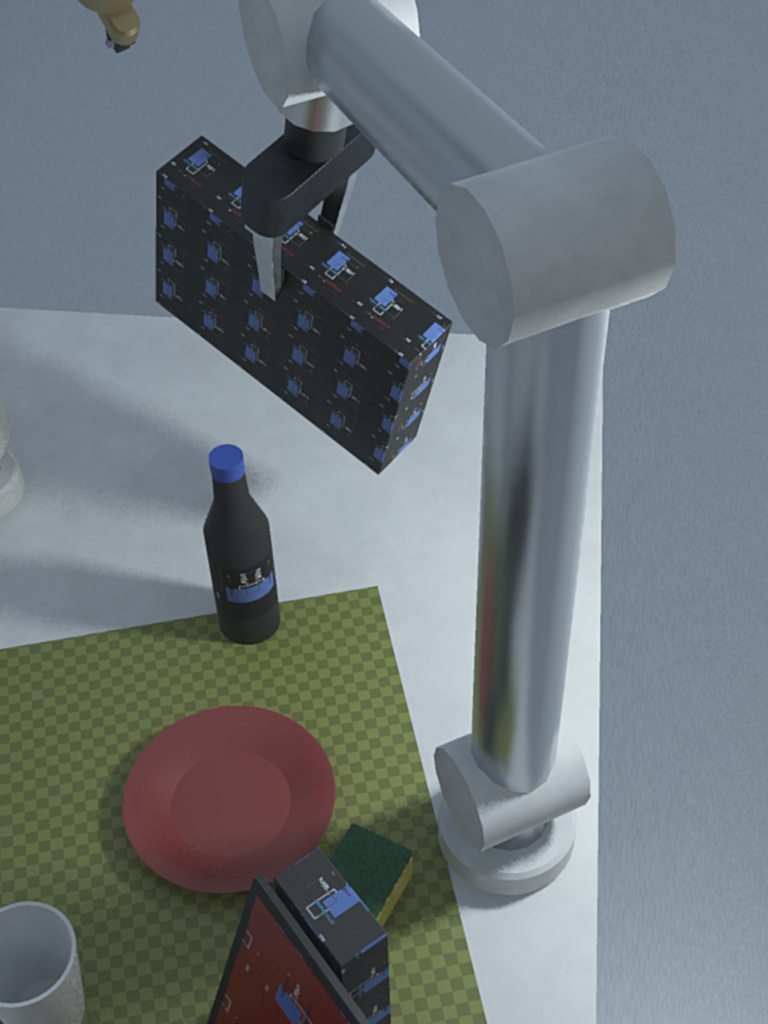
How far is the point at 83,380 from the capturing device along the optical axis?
1635 millimetres

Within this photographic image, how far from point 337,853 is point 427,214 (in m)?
2.03

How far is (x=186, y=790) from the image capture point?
4.187 feet

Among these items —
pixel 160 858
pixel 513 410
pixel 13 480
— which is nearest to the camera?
pixel 513 410

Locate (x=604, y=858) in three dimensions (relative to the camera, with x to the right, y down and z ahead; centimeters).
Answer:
(31.0, 48.7, 202.9)

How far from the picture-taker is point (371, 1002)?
105.0 centimetres

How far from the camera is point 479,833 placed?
1.14 metres

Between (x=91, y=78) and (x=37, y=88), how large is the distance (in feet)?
0.42

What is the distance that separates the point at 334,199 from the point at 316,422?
23.1 cm

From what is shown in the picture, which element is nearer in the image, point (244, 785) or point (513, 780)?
point (513, 780)

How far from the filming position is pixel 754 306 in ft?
9.19

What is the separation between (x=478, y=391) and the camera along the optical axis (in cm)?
161.1

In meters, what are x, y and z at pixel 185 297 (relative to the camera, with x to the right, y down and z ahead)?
(-0.186, -0.201, 1.354)

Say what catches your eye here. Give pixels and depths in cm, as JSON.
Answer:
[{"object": "plate", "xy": [228, 798], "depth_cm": 127.0}, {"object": "bottle", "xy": [240, 553], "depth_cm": 128.2}]

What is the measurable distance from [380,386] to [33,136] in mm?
2261

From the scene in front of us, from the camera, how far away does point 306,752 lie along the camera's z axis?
1.29 meters

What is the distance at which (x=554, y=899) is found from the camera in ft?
3.96

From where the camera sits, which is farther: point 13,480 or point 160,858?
point 13,480
